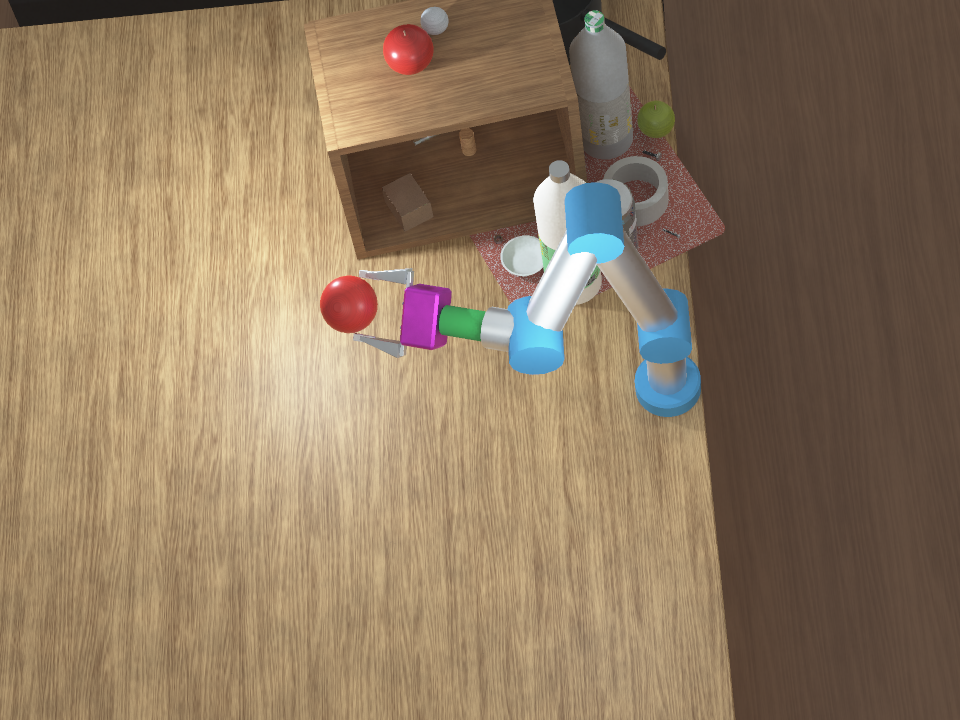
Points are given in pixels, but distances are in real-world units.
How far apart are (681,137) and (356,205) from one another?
105.2cm

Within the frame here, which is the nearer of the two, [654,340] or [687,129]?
[654,340]

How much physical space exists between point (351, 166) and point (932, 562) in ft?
4.060

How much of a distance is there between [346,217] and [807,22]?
145.4cm

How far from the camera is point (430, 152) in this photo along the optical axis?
387.0 centimetres

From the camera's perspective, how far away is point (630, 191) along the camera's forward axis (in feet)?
11.976

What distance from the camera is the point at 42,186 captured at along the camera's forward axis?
394.1 centimetres

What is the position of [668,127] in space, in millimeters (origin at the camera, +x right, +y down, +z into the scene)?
(303, -374, 3824)

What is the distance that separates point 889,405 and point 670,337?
1.030 metres

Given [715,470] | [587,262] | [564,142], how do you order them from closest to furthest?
[587,262] → [564,142] → [715,470]

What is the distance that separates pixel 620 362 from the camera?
3.658m

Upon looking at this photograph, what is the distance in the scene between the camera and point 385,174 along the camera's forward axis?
3.858m

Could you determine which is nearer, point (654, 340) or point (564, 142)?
point (654, 340)

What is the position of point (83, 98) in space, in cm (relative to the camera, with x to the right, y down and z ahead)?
(-67.2, -44.3, 402.4)

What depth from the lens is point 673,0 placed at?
4834 mm

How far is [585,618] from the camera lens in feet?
11.319

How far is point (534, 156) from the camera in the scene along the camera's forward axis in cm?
384.5
